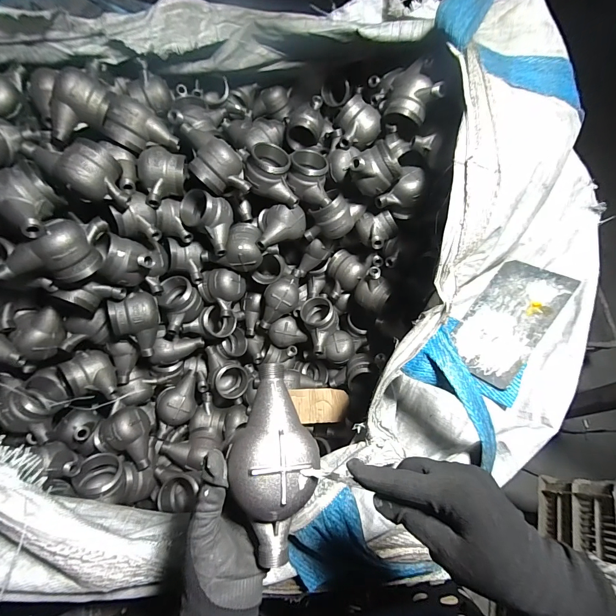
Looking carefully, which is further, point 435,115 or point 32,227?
point 435,115

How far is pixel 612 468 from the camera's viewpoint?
112.3 centimetres

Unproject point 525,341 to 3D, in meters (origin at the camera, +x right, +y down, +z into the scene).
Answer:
(0.361, 0.055, 0.535)

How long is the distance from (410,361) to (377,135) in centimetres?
47.1

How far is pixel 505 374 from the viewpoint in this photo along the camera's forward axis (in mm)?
514

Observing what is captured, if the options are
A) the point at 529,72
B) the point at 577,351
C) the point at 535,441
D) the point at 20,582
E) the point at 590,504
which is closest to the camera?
the point at 20,582

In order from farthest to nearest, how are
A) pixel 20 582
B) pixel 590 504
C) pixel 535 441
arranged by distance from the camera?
pixel 590 504
pixel 535 441
pixel 20 582

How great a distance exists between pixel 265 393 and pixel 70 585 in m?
0.333

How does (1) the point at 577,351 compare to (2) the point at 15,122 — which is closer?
(1) the point at 577,351

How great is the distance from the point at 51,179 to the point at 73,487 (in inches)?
21.21

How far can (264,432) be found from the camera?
27.3 centimetres

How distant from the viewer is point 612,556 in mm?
575

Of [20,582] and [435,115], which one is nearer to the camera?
[20,582]

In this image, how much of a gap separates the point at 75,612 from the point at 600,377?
1.689m

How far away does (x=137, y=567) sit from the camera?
1.177ft

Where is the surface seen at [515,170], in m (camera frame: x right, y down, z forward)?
(0.318, -0.211, 0.495)

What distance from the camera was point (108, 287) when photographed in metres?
0.596

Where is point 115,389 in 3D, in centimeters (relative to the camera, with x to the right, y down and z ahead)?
(-37.9, 16.1, 63.4)

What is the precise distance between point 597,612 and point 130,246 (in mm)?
680

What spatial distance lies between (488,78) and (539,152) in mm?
147

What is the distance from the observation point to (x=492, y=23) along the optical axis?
60.5 cm

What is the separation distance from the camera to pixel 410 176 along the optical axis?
643 millimetres

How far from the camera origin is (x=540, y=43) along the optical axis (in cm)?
58.4
